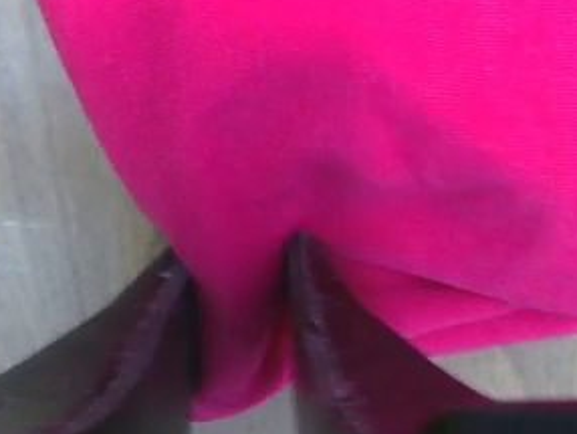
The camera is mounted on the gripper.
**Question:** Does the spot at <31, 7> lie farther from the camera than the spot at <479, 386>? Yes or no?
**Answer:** no

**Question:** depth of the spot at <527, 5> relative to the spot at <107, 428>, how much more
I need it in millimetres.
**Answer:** roughly 52 millimetres

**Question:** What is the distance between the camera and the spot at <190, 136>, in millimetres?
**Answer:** roughly 134 millimetres

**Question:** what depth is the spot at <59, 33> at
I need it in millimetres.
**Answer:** roughly 131 millimetres

